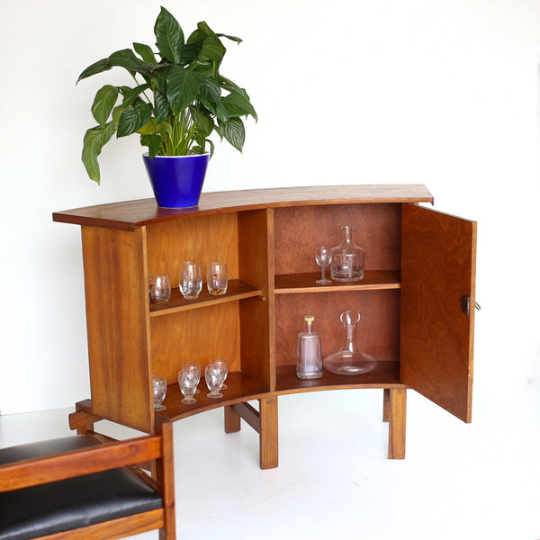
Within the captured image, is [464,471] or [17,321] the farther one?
[17,321]

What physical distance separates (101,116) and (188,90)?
0.38 m

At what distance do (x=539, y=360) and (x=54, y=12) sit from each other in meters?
3.33

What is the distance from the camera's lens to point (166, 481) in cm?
204

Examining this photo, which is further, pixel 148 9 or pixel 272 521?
pixel 148 9

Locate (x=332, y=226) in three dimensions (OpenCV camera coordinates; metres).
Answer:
(0.28, -0.20, 3.56)

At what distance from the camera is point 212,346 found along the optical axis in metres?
3.55

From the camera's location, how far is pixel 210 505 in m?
3.11

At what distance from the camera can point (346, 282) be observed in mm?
3352

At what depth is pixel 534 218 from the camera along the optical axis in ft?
14.9

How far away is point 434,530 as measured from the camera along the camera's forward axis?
292cm

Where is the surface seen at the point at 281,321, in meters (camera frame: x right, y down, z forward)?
(0.05, 0.24, 3.65)

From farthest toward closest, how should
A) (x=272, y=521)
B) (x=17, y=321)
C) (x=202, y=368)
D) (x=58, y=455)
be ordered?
(x=17, y=321)
(x=202, y=368)
(x=272, y=521)
(x=58, y=455)

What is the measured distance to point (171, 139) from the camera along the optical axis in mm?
2986

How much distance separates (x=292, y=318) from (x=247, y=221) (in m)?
0.57

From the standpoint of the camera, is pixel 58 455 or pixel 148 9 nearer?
pixel 58 455

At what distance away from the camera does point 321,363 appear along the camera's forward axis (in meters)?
3.51

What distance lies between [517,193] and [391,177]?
0.75 m

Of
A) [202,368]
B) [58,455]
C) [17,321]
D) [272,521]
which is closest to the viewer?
[58,455]

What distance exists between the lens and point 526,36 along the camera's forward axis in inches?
172

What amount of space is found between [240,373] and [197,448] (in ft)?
1.35

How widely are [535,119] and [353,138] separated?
106 cm

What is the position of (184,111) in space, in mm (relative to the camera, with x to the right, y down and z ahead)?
(-322, -595, 2928)
